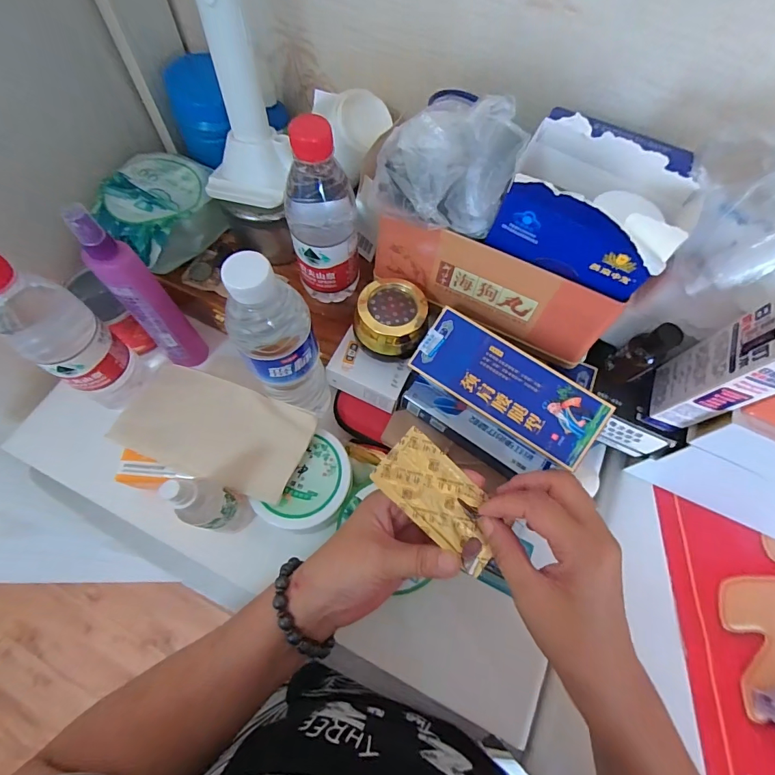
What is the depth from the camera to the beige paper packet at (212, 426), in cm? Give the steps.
Edge pixels: (131, 398), (300, 462)
True span across the view ≈ 16.7 cm
Span in pixels = √((300 − 131)² + (462 − 398)²) = 181 px
Focal length ≈ 410 px
Depth = focal length × true span ÷ span in pixels = 410 × 16.7 ÷ 181 = 37.8 cm
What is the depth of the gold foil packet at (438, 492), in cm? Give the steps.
Edge pixels: (385, 457), (491, 558)
True span across the view ≈ 10.3 cm
Span in pixels = √((491 − 385)² + (558 − 457)²) = 146 px
Depth = focal length × true span ÷ span in pixels = 410 × 10.3 ÷ 146 = 28.9 cm
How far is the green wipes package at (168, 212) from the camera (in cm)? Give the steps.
Edge pixels: (124, 163), (205, 249)
True span across the view ≈ 12.6 cm
Span in pixels = √((205 − 124)² + (249 − 163)²) = 118 px
Depth = focal length × true span ÷ span in pixels = 410 × 12.6 ÷ 118 = 43.8 cm
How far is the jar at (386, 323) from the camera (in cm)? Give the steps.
Edge pixels: (392, 279), (392, 357)
True span across the view ≈ 7.0 cm
Span in pixels = 357 − 279 = 78 px
Depth = focal length × true span ÷ span in pixels = 410 × 7.0 ÷ 78 = 36.8 cm
